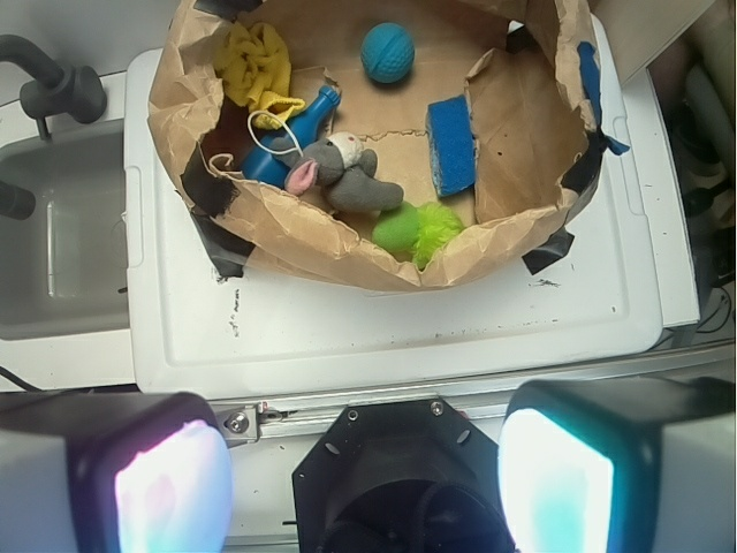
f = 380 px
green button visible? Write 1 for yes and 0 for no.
0
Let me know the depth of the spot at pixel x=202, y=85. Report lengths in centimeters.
19.6
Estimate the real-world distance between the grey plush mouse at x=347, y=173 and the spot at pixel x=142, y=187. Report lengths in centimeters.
17.6
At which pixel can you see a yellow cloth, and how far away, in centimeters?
x=256, y=63, 25.5 centimeters
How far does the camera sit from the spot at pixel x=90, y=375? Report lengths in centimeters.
29.8
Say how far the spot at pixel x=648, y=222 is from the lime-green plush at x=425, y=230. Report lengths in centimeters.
18.3
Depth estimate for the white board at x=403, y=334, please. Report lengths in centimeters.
27.6
